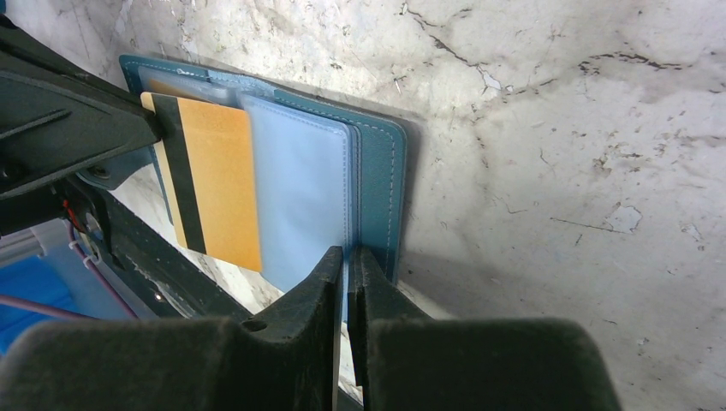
**camera to the gold credit card at [218, 192] distance pls
Roughly is fine.**
18 cm from the camera.

**Nearer to camera: pixel [626, 116], or pixel [419, 284]?**
It looks like pixel [626, 116] is nearer.

**Pixel [123, 214] nearer to the lens than pixel [184, 53]?**
No

**how far away is pixel [26, 162] from the camera in this shot
Roughly is fine.**
Its depth is about 17 cm.

**How far away does pixel [654, 21] sit from the point where this was shot? Roughly is fine.**
The camera is 8 cm from pixel [654, 21].

**what is distance of pixel [205, 175] to the camera
Roughly is fine.**
Around 18 cm.

**If you measured straight from the gold credit card at [218, 192] to pixel [26, 162] with a ruler, what would you get? Roughly is fine.**
roughly 9 cm

